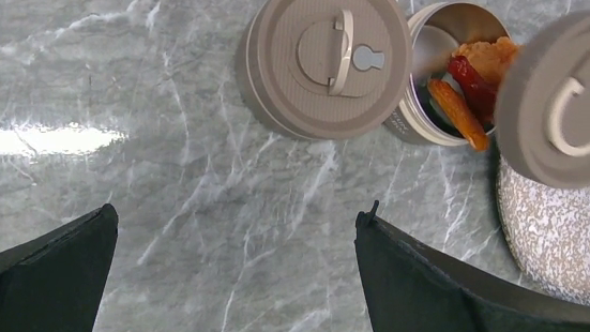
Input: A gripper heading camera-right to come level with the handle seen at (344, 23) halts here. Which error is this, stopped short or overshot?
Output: Stopped short.
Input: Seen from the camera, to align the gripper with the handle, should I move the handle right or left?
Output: Left.
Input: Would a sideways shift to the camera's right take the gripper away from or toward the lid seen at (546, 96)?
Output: Toward.
